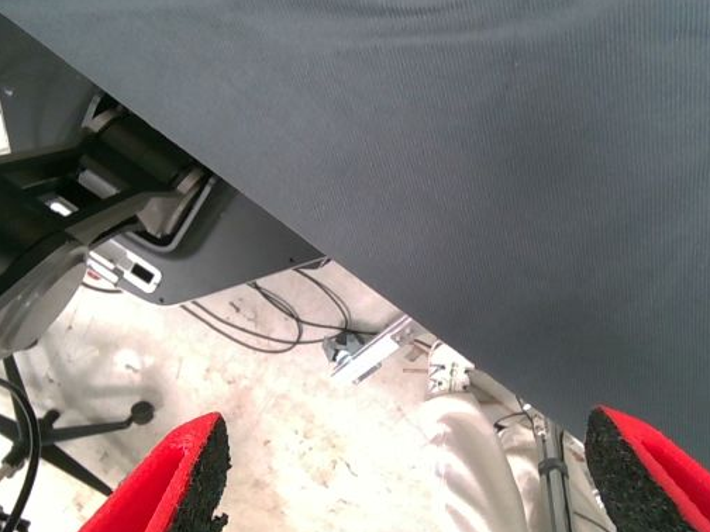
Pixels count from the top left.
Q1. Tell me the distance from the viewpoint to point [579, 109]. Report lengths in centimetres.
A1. 16.5cm

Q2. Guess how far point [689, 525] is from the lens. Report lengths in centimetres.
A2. 6.6cm

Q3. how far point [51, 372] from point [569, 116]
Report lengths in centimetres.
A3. 188.1cm

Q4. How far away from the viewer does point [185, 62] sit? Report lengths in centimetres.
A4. 18.0cm

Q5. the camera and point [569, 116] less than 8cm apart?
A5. no

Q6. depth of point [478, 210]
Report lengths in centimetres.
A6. 18.7cm

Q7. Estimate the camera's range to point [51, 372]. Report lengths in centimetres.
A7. 169.4cm

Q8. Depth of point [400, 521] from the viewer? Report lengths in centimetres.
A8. 172.5cm

